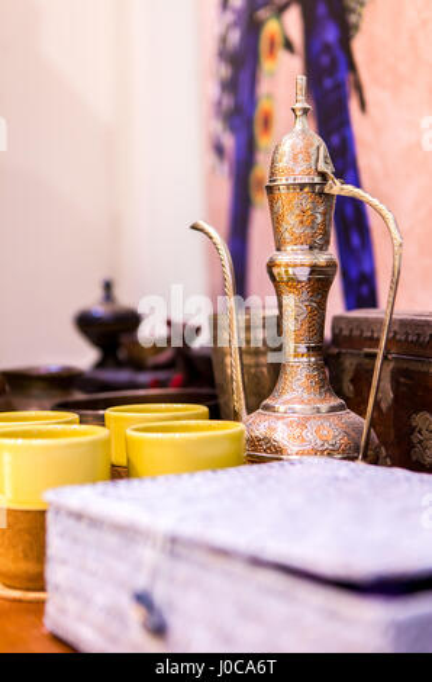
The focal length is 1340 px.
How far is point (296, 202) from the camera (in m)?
1.053
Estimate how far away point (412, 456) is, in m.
1.201
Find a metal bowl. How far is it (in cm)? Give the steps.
Position in the image: (138, 398)
Opposite edges: (54, 408), (216, 395)
Apparent size = sqrt((216 - 54)^2 + (408 - 395)^2) = 163 px
Actual size: about 15.6 cm
Distance from the camera = focal length * actual size / apparent size = 1340 * 15.6 / 163 = 128.2 cm
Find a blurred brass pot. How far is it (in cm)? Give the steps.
Position in the image: (250, 359)
Opposite edges: (232, 418), (251, 312)
Apparent size = sqrt((251 - 232)^2 + (418 - 312)^2) = 108 px
Actual size: about 9.6 cm
Distance from the camera = focal length * actual size / apparent size = 1340 * 9.6 / 108 = 119.1 cm
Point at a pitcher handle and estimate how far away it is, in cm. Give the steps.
Position in the image: (392, 292)
Opposite edges: (366, 454), (371, 196)
Apparent size = sqrt((371 - 366)^2 + (454 - 196)^2) = 258 px
Actual size: about 19.9 cm
Distance from the camera = focal length * actual size / apparent size = 1340 * 19.9 / 258 = 103.4 cm
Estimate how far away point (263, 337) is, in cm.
118.0
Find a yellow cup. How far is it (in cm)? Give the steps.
Position in the image: (184, 447)
Opposite edges: (128, 452), (244, 441)
Apparent size = sqrt((244 - 128)^2 + (452 - 441)^2) = 117 px
Actual size: about 8.1 cm
Distance from the camera = focal length * actual size / apparent size = 1340 * 8.1 / 117 = 92.8 cm
